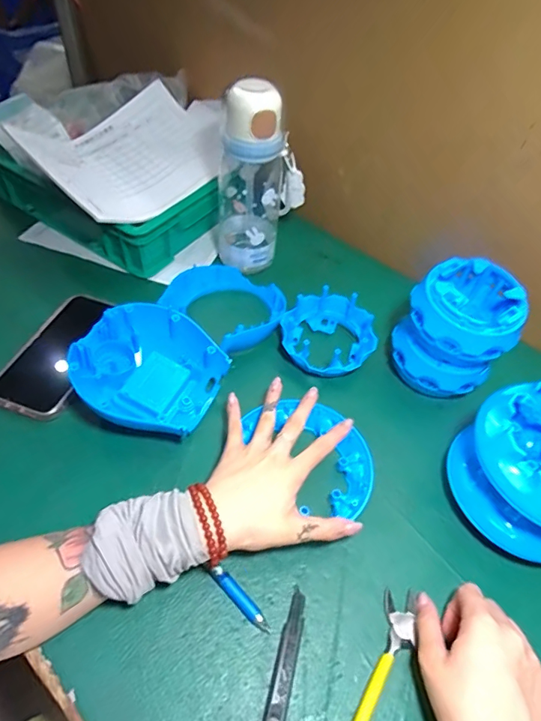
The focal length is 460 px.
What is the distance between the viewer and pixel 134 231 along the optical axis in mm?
552

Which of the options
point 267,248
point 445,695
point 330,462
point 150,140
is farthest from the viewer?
point 150,140

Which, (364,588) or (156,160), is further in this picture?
(156,160)

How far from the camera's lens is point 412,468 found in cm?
47.8

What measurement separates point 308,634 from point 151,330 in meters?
0.321

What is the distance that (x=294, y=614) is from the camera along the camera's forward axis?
14.35 inches

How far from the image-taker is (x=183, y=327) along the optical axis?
49.0 cm

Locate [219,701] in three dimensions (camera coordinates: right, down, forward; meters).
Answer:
(-0.037, 0.243, 0.328)

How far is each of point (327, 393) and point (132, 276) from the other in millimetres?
316

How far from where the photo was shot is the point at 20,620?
0.309 meters

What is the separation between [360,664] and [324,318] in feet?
1.181

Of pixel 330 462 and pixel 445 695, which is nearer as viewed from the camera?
pixel 445 695

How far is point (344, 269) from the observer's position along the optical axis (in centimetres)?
66.9

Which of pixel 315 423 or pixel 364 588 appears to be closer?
pixel 364 588

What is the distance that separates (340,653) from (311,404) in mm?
206

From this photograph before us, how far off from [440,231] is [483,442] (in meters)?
0.396

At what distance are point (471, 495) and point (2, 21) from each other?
235.4 centimetres

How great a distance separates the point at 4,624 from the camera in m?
0.306

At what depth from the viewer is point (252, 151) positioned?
498 millimetres

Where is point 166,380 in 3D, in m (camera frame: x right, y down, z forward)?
(-0.107, 0.020, 0.472)

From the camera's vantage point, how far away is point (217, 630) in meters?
0.356

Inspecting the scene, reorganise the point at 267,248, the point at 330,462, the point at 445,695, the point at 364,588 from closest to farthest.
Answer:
the point at 445,695 < the point at 364,588 < the point at 330,462 < the point at 267,248

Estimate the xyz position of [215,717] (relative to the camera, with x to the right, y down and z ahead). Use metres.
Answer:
(-0.039, 0.250, 0.322)
